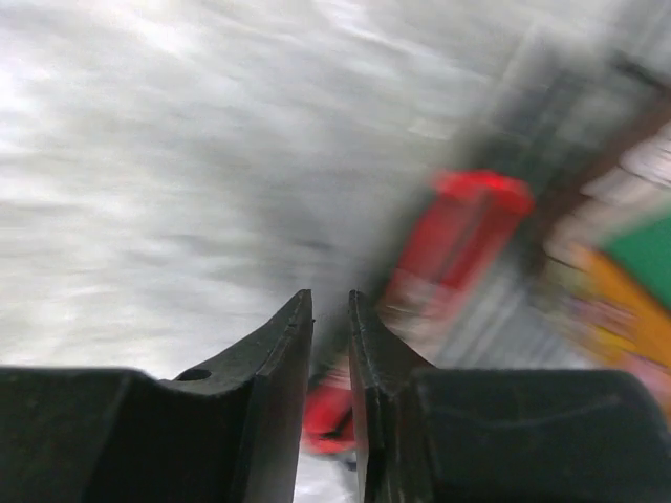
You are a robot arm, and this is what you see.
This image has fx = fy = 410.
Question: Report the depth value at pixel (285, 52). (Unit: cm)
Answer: 11.1

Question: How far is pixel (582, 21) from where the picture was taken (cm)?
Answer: 13.5

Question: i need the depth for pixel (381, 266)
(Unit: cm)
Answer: 16.3

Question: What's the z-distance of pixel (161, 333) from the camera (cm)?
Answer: 14.6

